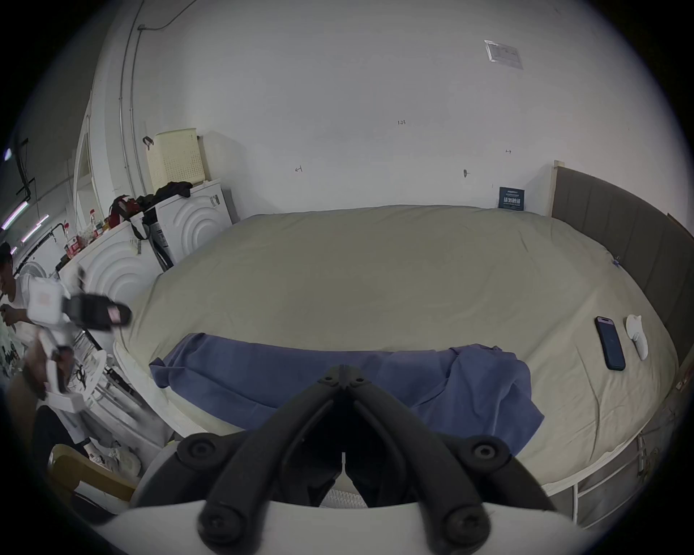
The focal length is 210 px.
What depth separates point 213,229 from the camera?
1.186 meters

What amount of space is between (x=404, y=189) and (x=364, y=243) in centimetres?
62.3

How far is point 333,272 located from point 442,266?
0.289 m

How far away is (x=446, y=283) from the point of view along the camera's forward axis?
43.4cm

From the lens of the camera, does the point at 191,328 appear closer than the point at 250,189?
Yes

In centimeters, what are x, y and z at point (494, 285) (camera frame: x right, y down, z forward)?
(34.3, 1.8, 39.9)

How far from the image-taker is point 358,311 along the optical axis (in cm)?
40.4

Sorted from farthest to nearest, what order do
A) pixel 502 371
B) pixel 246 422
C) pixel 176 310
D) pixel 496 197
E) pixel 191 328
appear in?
1. pixel 496 197
2. pixel 176 310
3. pixel 191 328
4. pixel 246 422
5. pixel 502 371

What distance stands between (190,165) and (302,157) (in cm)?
87.8

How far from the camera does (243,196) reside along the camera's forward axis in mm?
1344

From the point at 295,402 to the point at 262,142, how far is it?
1482mm

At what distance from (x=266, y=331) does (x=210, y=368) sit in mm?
137

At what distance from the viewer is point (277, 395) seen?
25.5 centimetres

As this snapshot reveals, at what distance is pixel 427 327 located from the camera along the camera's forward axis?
34.5 centimetres

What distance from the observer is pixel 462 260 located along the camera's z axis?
0.504m

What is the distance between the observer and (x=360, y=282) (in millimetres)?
485

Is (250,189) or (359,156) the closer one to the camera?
(359,156)

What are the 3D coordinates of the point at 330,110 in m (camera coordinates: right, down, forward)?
(-0.091, -0.939, 0.903)

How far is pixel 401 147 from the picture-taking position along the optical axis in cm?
94.3

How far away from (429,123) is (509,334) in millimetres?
1073

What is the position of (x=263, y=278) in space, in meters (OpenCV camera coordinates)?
(-0.242, 0.000, 0.564)

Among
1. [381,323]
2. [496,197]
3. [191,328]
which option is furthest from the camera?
[496,197]
